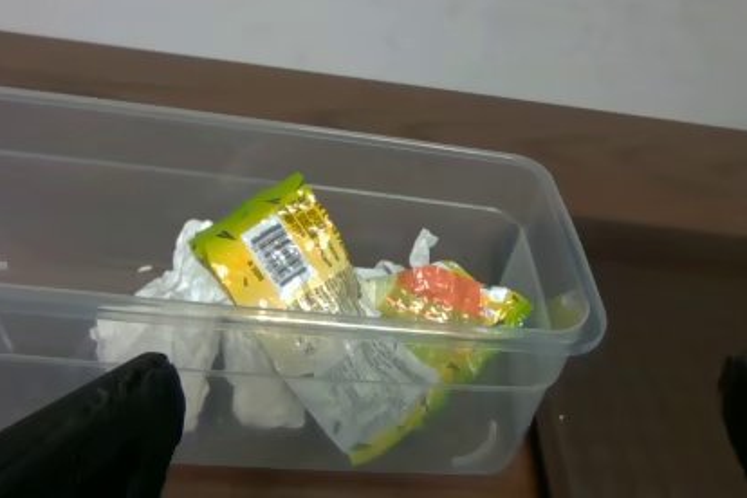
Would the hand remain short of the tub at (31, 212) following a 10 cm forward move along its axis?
Yes.
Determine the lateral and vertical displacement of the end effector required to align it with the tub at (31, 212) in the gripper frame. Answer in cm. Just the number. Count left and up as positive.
(+21.9, -8.0)
